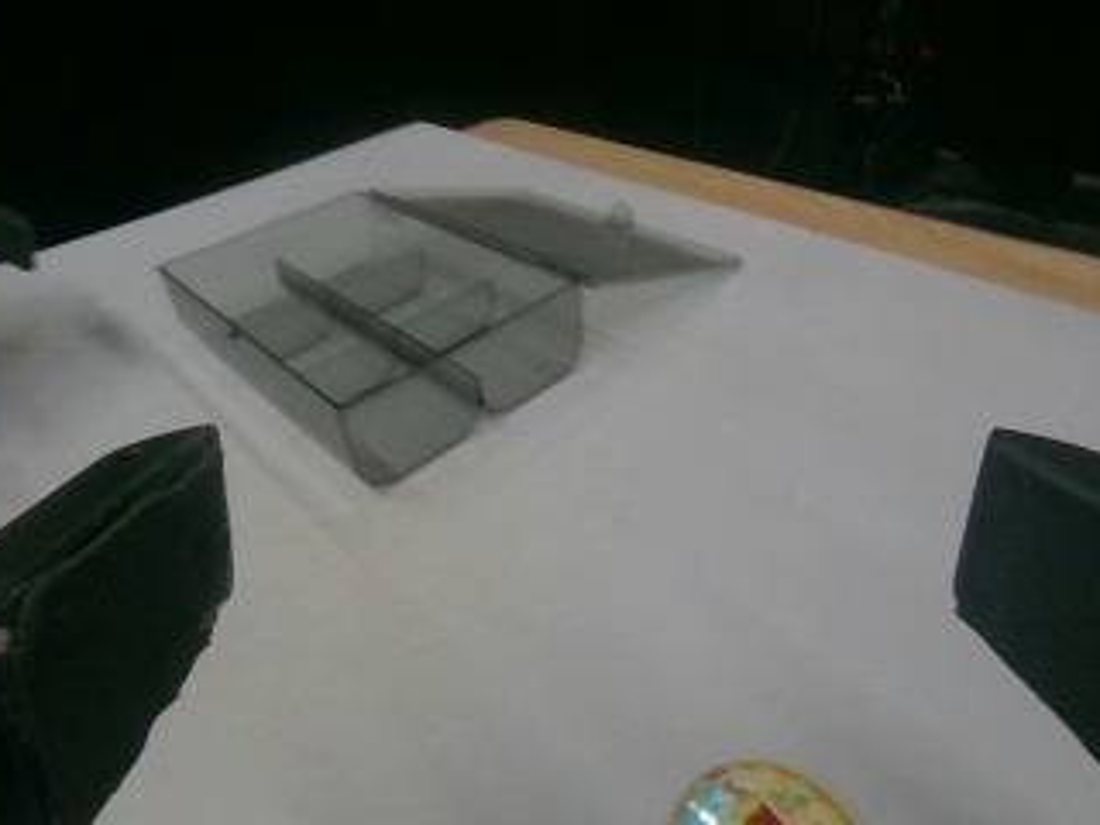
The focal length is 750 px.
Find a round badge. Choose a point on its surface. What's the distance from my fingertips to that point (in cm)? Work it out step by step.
Where the fingertips would meet: at (573, 455), depth ~ 11.2 cm
Round badge: at (744, 792), depth ~ 18.7 cm
Forward = object depth - fingertip depth = 18.7 - 11.2 = 7.5 cm
Right of the fingertips ~ 4.9 cm
Down from the fingertips ~ 8.9 cm
Total distance = sqrt(forward**2 + right**2 + down**2) = sqrt(7.5**2 + 4.9**2 + 8.9**2) = 12.6 cm
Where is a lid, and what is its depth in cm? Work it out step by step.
Pixel: (592, 249)
Edges: (418, 217), (741, 263)
Size in pixels = sqrt((741 - 418)**2 + (263 - 217)**2) = 326 px
Physical size ~ 18.0 cm
Distance = focal length * physical size / size in pixels = 750 * 18.0 / 326 = 41.4 cm
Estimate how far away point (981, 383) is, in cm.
31.1
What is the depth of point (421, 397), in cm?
28.9
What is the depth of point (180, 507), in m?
0.075
